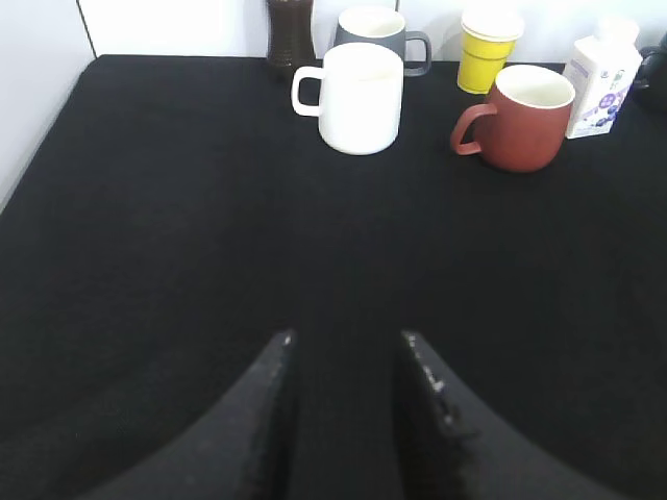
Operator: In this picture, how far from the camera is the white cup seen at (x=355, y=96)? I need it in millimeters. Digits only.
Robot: 488
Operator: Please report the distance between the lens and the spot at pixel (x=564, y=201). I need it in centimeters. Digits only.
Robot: 49.8
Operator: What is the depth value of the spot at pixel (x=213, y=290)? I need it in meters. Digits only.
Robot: 0.406
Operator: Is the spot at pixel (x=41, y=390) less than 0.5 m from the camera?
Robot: Yes.
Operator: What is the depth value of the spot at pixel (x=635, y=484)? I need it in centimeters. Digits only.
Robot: 31.8
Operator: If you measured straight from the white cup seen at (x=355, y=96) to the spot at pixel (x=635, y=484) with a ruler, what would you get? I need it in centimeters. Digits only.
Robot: 37.1
